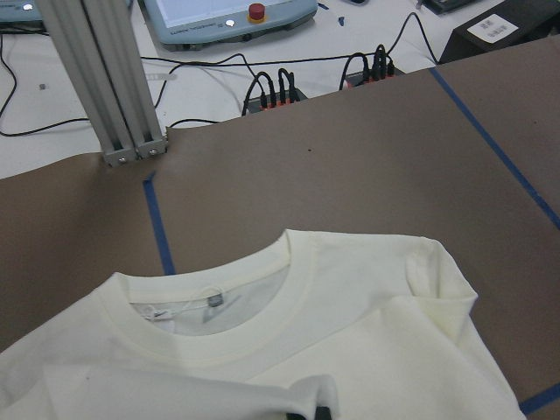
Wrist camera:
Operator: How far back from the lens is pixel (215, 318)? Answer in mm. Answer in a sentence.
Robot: In this image, the depth of pixel (215, 318) is roughly 367 millimetres.
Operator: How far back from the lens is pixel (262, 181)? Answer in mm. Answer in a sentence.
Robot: In this image, the depth of pixel (262, 181) is roughly 453 millimetres.
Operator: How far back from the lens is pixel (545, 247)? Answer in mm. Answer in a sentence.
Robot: In this image, the depth of pixel (545, 247) is roughly 421 millimetres.
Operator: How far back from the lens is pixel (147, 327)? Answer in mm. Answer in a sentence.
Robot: In this image, the depth of pixel (147, 327) is roughly 362 millimetres.
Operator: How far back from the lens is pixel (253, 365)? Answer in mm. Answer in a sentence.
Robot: In this image, the depth of pixel (253, 365) is roughly 347 millimetres.
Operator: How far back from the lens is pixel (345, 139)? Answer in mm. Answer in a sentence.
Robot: In this image, the depth of pixel (345, 139) is roughly 489 millimetres.
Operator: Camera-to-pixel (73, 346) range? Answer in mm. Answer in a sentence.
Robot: The distance between the camera and pixel (73, 346) comes out to 351 millimetres.
